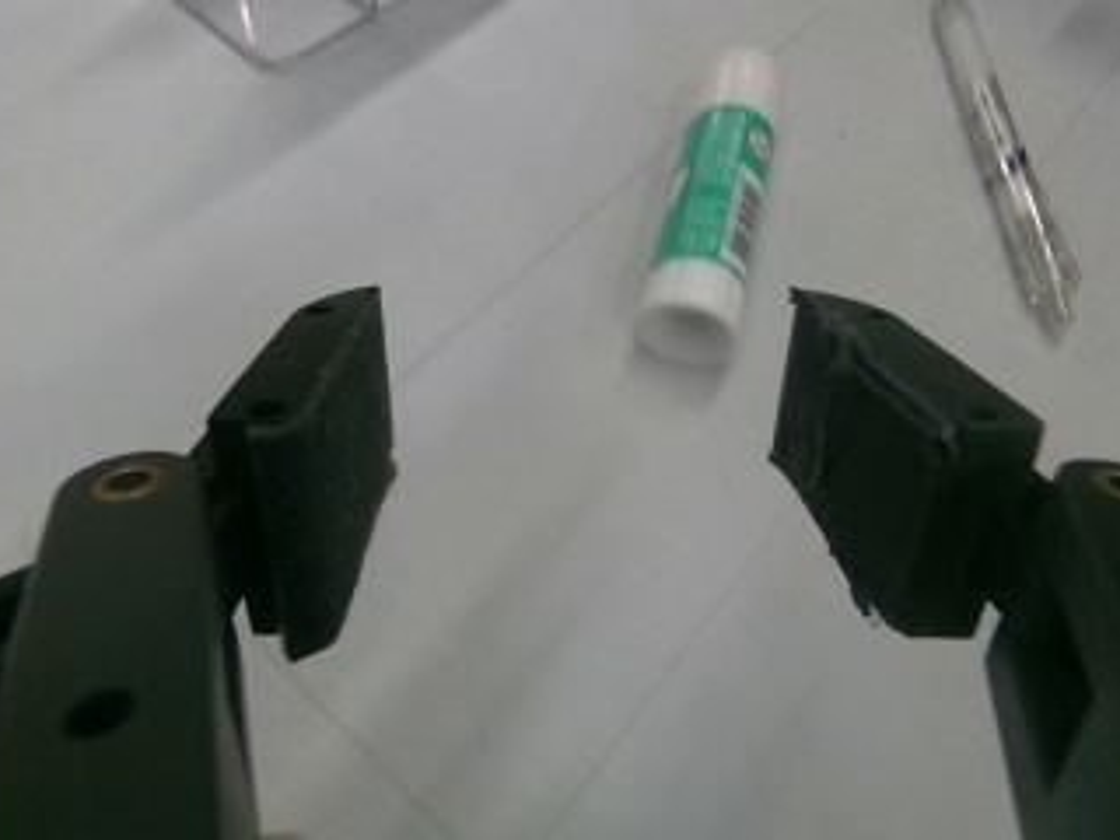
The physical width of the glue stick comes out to 2.3 cm.
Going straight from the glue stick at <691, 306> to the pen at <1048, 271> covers 12.5 cm.
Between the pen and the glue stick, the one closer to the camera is the glue stick.
